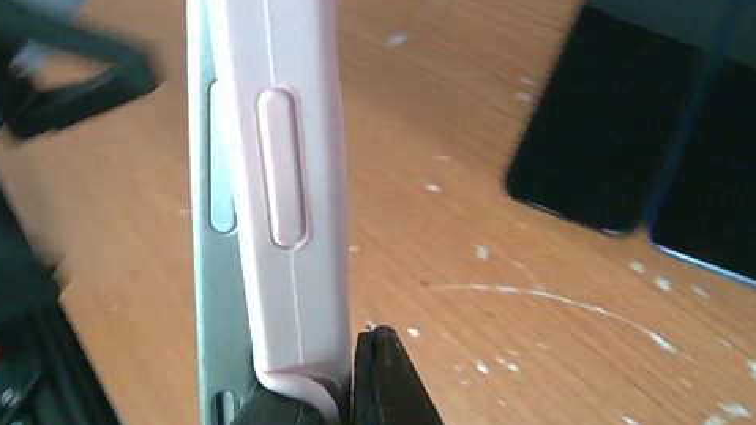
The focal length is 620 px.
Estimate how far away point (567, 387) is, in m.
0.275
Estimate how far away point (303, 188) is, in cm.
6.5
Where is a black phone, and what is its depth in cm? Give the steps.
Position in the image: (595, 144)
Opposite edges: (563, 51), (687, 106)
Size in pixels = √((687 - 563)² + (106 - 51)²) = 136 px
Real size ≈ 6.7 cm
Distance = focal length × real size / size in pixels = 620 × 6.7 / 136 = 30.5 cm
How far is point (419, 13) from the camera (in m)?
0.404
